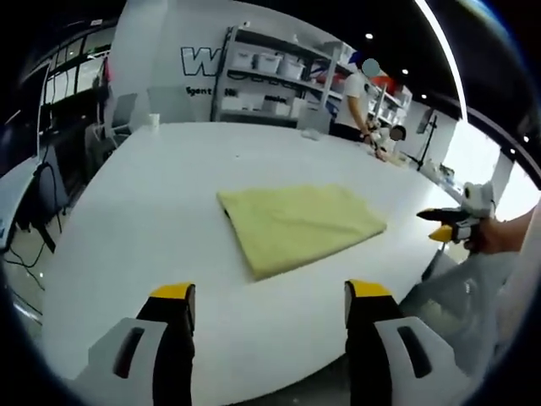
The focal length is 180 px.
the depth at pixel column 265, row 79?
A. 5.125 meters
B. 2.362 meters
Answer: B.
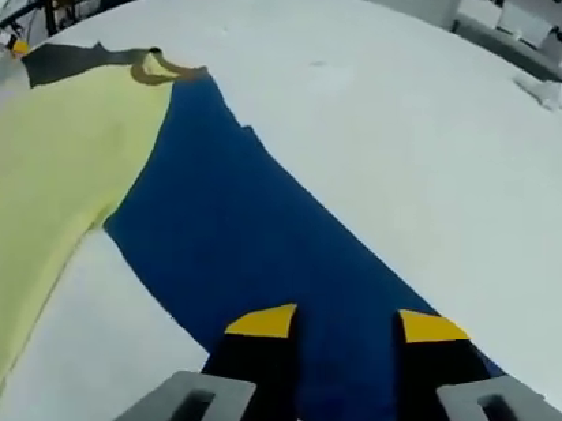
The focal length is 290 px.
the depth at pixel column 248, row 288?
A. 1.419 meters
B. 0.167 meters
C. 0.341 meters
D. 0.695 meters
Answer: B.
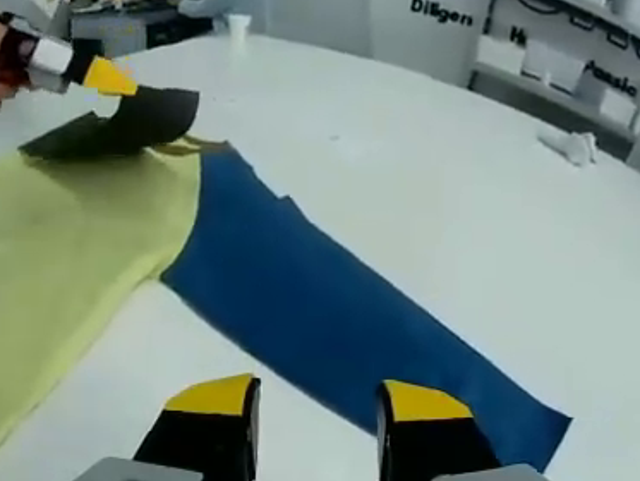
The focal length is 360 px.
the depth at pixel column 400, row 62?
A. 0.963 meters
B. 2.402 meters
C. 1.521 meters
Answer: B.
